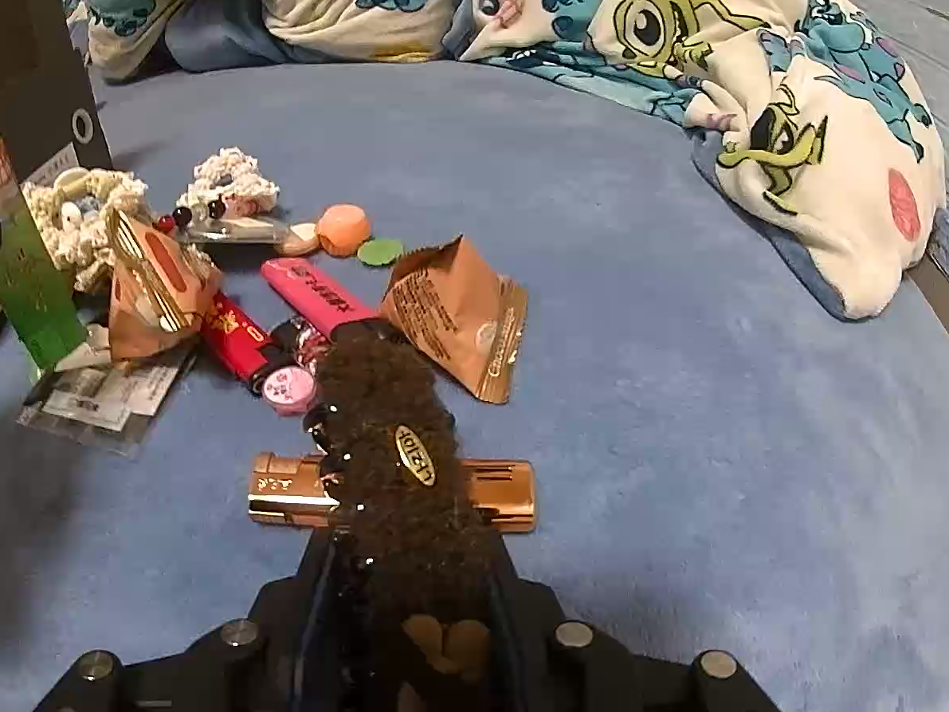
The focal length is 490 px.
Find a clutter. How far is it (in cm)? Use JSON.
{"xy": [464, 314], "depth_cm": 15.0}
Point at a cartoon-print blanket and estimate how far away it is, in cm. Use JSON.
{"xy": [654, 22], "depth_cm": 37.7}
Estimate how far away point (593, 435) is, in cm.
15.1
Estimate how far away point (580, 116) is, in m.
0.348
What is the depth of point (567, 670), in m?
0.068
